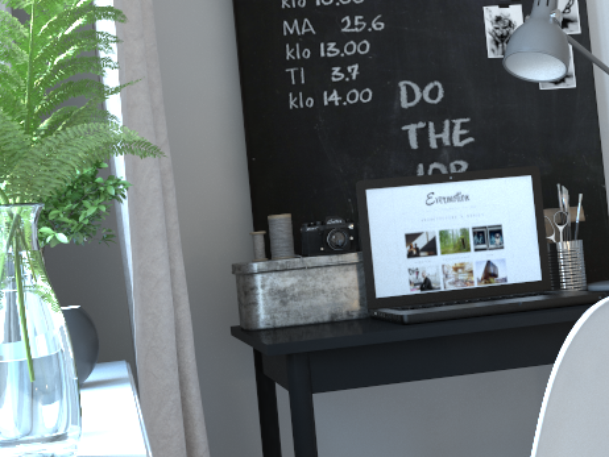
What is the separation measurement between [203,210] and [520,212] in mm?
803

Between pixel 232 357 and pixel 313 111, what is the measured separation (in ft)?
2.16

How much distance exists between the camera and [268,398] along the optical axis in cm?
277

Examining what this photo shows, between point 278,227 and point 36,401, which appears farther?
point 278,227

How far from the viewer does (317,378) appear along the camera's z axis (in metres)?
2.28

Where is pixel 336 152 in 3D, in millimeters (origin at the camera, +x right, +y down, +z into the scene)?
(83, -195, 2980)

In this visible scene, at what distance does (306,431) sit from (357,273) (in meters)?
0.51

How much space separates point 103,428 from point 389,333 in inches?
38.4

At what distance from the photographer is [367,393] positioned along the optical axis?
3036 millimetres

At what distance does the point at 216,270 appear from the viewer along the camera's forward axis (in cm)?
298

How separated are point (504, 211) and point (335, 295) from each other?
0.44 metres

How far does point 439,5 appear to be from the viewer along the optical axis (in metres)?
3.04

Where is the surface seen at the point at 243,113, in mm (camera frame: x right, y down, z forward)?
(-156, -294, 2992)

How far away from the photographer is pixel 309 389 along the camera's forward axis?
2270 millimetres

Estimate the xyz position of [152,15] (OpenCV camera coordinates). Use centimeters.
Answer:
(-29, -41, 227)

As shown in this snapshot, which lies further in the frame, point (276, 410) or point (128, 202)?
point (276, 410)

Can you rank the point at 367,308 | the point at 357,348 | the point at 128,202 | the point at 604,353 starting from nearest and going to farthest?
1. the point at 604,353
2. the point at 128,202
3. the point at 357,348
4. the point at 367,308

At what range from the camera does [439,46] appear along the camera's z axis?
304cm

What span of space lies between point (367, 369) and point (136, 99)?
686 mm

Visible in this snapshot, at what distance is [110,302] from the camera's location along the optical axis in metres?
2.93

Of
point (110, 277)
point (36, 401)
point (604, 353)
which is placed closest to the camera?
point (36, 401)

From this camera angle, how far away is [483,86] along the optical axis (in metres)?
3.05
